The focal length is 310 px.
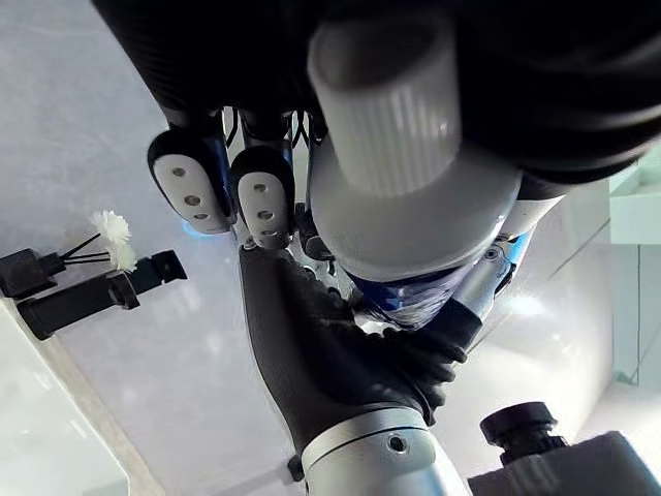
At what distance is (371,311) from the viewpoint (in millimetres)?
109

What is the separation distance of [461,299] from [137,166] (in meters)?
0.464

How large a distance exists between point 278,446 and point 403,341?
0.566 m

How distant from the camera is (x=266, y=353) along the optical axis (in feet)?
0.359

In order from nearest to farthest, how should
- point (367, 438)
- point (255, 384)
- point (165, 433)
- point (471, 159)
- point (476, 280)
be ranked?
point (471, 159)
point (367, 438)
point (476, 280)
point (165, 433)
point (255, 384)

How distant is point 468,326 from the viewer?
150 mm

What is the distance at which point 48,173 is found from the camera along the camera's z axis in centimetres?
38.2

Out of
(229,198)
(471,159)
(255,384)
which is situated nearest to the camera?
(471,159)

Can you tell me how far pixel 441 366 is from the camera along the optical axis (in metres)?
0.116

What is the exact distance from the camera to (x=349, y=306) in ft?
0.419

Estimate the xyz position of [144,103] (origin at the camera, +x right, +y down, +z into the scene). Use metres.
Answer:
(-0.272, -0.212, 0.435)

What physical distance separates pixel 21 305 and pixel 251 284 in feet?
1.190

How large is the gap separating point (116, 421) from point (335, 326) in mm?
482

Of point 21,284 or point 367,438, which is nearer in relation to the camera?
point 367,438

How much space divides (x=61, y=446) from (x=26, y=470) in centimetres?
3.2

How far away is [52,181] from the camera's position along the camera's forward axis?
0.384 meters

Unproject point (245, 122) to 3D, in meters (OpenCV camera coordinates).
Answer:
(-0.026, -0.037, 0.088)

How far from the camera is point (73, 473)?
1.018 ft

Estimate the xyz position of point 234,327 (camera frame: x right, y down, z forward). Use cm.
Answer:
(-17.4, 12.0, 52.0)

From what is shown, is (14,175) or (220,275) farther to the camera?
(220,275)

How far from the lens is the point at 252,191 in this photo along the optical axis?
0.098 m

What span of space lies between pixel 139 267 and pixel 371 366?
1.277ft
